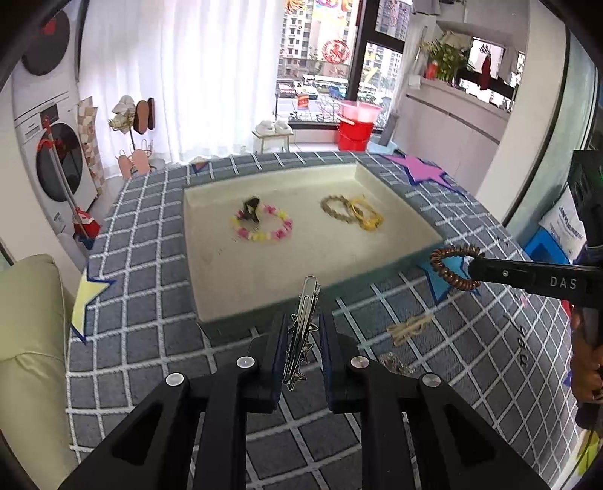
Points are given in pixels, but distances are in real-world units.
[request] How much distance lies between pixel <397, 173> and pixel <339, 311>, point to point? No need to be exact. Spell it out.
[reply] three hundred sixty-one millimetres
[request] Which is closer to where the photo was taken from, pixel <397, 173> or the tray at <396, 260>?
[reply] the tray at <396, 260>
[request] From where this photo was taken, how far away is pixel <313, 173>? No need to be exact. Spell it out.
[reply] three hundred forty-nine millimetres
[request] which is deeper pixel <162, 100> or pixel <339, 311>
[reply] pixel <162, 100>
